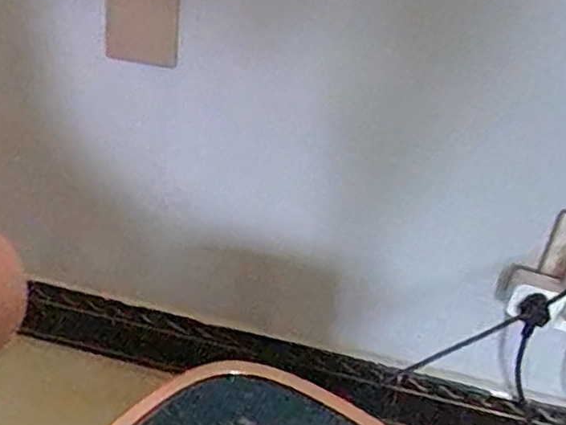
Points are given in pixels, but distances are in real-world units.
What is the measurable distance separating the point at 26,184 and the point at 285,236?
0.33 meters

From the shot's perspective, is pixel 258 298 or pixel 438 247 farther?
pixel 258 298

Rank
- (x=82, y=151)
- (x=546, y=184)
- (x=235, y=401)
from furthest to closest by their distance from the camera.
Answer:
(x=82, y=151), (x=546, y=184), (x=235, y=401)

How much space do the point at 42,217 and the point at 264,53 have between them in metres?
0.38

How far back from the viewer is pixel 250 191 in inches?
28.42

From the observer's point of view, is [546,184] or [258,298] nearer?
[546,184]

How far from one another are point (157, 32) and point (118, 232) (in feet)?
0.85

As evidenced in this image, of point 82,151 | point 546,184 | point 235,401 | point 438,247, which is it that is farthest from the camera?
point 82,151

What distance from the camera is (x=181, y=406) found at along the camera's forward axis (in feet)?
1.45

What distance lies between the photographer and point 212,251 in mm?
764

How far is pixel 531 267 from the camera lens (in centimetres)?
69.3

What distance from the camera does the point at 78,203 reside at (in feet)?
2.56

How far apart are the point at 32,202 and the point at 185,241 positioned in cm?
19.9

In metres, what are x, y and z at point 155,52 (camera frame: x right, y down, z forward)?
(-0.135, -0.169, 0.666)

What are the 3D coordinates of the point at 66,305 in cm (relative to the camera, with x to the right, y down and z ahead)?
(-27.6, 11.8, 81.3)

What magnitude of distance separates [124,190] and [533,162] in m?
0.46

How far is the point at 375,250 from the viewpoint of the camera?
0.71 meters

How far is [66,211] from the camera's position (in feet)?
2.58

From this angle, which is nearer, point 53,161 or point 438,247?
point 438,247

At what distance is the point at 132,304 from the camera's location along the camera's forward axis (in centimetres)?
80.2

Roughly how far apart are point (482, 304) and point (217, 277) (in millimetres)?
304

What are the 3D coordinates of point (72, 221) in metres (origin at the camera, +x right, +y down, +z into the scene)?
(-0.261, 0.011, 0.788)

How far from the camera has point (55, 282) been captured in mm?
807
